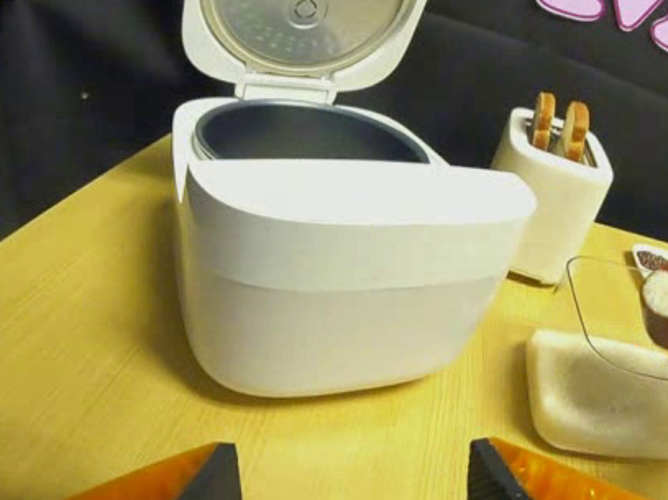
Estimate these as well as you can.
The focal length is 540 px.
Q1. What's the 3D distance the spot at pixel (504,161) to the white rice cooker seen at (345,269)?
A1. 33.6 centimetres

Q2. Is the distance from the camera to the spot at pixel (544,289) smaller than the distance from the camera to the white rice cooker seen at (345,269)? Write 1 for yes and 0 for no.
A2. 0

Q3. What's the range from the camera to the spot at pixel (617,212)?
A3. 81.8 centimetres

Q4. How far off is the spot at pixel (325,79) from whoever took this picture?
A4. 51.4 centimetres

